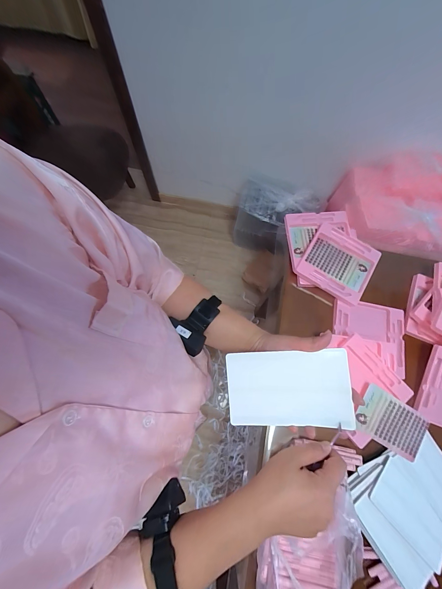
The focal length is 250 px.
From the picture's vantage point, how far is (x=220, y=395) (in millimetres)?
1382

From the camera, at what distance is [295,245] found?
0.753m

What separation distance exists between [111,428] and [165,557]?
6.46 inches

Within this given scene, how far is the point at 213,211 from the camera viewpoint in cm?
176.3

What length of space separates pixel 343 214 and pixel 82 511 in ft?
2.829

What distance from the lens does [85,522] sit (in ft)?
0.702

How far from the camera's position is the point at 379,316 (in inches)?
27.43

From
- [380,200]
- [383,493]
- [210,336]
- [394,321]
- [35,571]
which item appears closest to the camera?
[35,571]

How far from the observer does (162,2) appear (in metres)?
0.526

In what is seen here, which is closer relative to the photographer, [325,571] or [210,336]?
[210,336]

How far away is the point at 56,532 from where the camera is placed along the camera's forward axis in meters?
0.196

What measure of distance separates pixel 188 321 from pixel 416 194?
3.692ft

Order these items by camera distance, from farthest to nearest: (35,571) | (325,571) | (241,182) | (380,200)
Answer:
(241,182) > (380,200) > (325,571) > (35,571)

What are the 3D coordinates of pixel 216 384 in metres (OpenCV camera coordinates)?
(-0.023, 0.503, 1.391)

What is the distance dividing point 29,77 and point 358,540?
8.640ft

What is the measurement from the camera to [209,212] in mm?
1772

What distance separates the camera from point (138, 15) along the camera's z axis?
0.664 m

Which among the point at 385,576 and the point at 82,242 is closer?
the point at 82,242

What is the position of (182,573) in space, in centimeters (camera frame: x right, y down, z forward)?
(-4.2, 29.8, 26.7)

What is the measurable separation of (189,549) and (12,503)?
203 millimetres

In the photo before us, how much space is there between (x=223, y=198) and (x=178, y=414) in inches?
57.50

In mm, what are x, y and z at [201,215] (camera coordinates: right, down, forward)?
(-135, -558, 1768)
